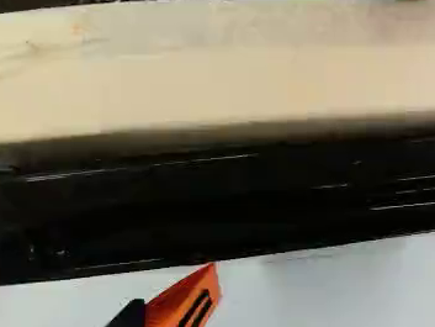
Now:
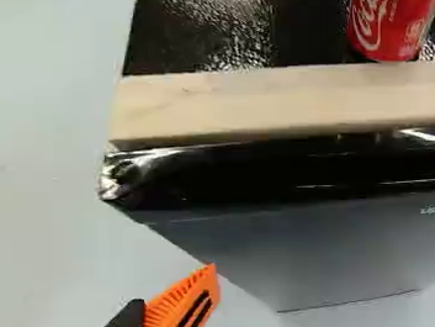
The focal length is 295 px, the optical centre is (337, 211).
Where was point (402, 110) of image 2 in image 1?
[422, 97]
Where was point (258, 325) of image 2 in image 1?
[236, 277]
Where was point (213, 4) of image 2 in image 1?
out of view
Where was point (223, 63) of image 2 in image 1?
out of view
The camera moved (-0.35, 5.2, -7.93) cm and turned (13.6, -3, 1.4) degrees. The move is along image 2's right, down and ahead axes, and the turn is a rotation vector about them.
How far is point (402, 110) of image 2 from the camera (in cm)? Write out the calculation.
In image 1: (422, 97)
Lens distortion: small
Without the rotation = (422, 97) rotated by (-13.6, 3, -1.4) degrees = (431, 169)
Disparity in y = 169 - 110 = 59 px
Pixels from centre = 169 - 211 = -42 px
Depth = (focal length × move down - pixels from centre × move ahead) / disparity = (295 × 5.2 - (-42) × (-7.93)) / 59 = (1534 - 333.06) / 59 = 1200.94 / 59 = 20.4 cm
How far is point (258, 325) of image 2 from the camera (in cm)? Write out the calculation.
In image 1: (236, 277)
Lens distortion: small
Without the rotation = (236, 277) rotated by (-13.6, 3, -1.4) degrees = (248, 357)
Disparity in y = 357 - 325 = 32 px
Pixels from centre = 357 - 211 = 146 px
Depth = (focal length × move down - pixels from centre × move ahead) / disparity = (295 × 5.2 - 146 × (-7.93)) / 32 = (1534 - (-1157.78)) / 32 = 2691.78 / 32 = 84.1 cm
